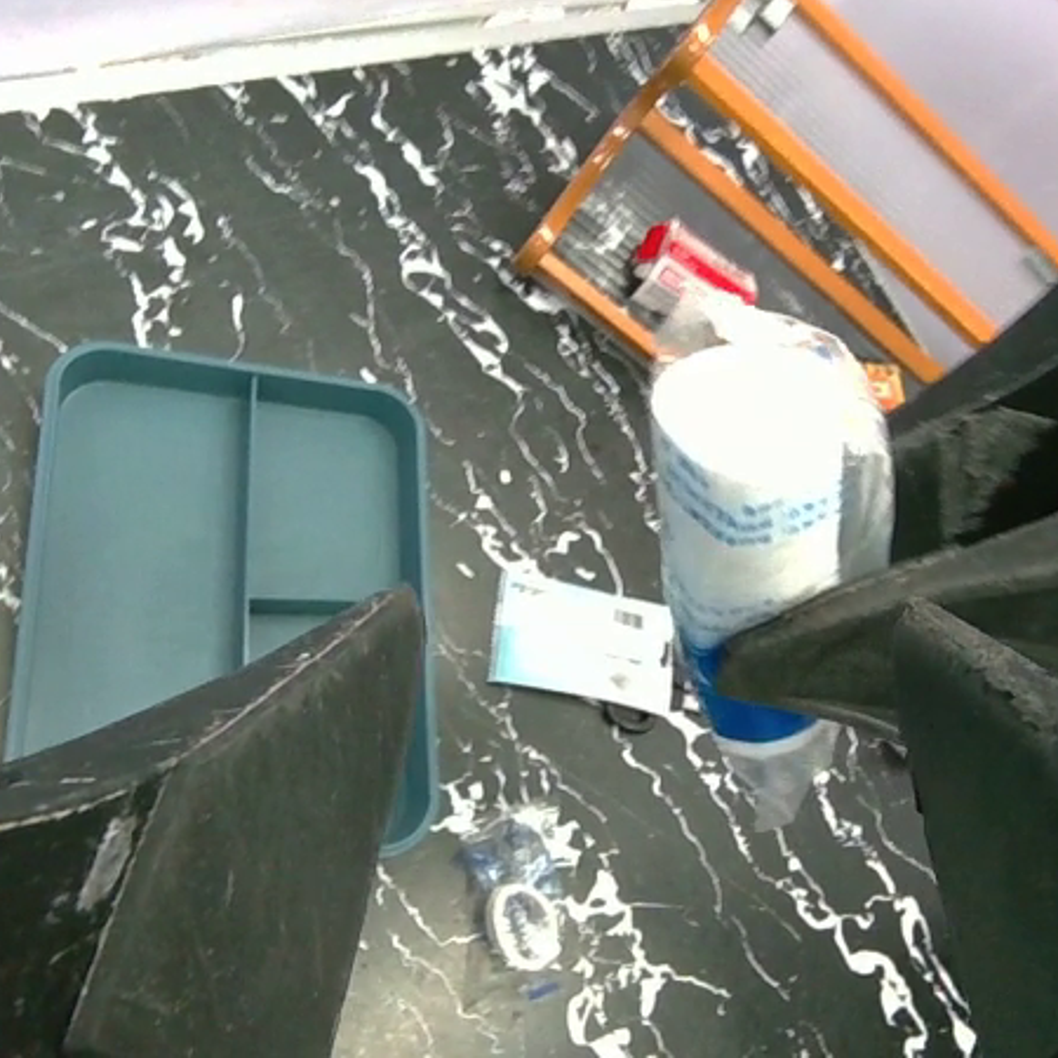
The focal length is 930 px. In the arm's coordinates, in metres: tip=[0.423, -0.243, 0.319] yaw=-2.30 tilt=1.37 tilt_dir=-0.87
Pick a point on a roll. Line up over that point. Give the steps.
Roll: pixel (762, 518)
Spot straight below the gripper: (245, 815)
Gap right in the picture ≈ 0.000 m
Gap up in the picture ≈ 0.006 m
Picture right, in the arm's axes = (cos(yaw), sin(yaw)) = (cos(-2.30), sin(-2.30)) = (-0.666, -0.746)
Picture up, in the arm's axes = (-sin(yaw), cos(yaw)) = (0.746, -0.666)
Move = gap right * picture right + gap up * picture up = 0.000 * (-0.666, -0.746) + 0.006 * (0.746, -0.666) = (0.004, -0.004) m
Target = tip + move = (0.423, -0.243) + (0.004, -0.004) = (0.427, -0.247) m
Distance to move = sqrt(0.004^2 + (-0.004)^2) = 0.006 m
Already lined up (within 0.02 m)? 0.006 < 0.02, so yes
